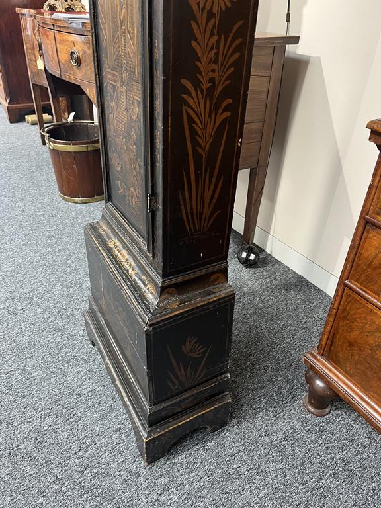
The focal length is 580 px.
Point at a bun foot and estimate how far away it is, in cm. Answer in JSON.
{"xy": [317, 395], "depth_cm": 152.6}
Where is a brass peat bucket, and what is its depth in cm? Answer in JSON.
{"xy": [76, 160], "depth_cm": 234.7}
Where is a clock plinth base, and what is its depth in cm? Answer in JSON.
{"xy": [169, 426], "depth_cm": 142.2}
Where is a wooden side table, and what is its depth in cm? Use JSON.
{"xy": [261, 118], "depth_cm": 183.5}
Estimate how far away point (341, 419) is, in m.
1.548
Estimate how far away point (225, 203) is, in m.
1.293
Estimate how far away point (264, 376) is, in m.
1.654
